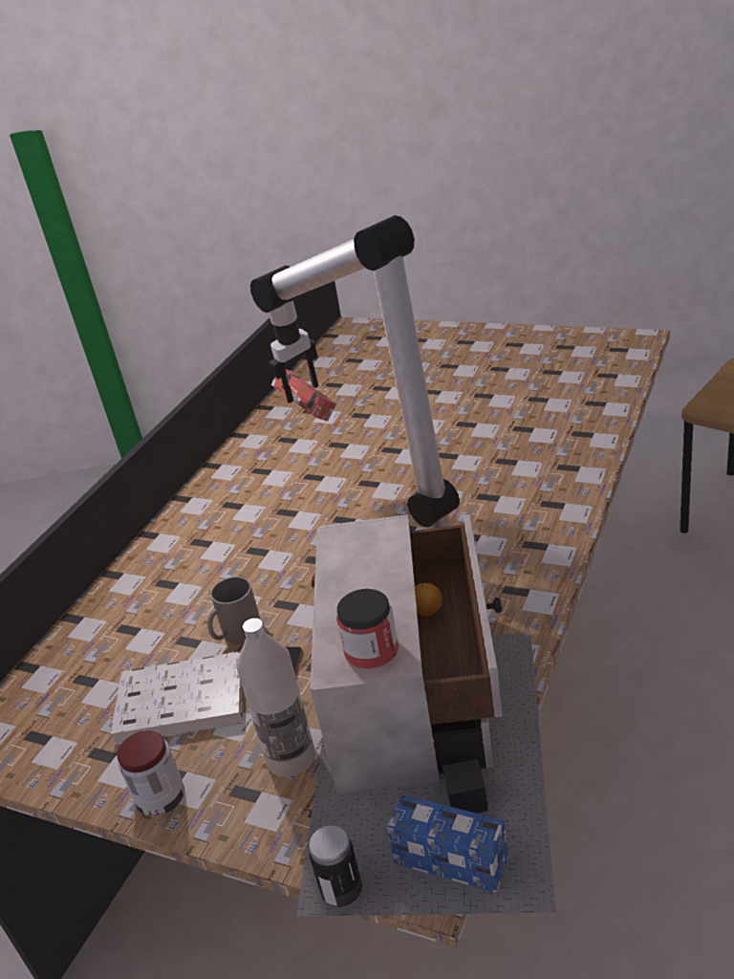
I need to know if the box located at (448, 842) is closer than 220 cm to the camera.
Yes
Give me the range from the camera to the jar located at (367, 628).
145 cm
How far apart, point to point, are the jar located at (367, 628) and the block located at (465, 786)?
31 cm
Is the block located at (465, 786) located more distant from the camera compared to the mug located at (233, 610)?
No
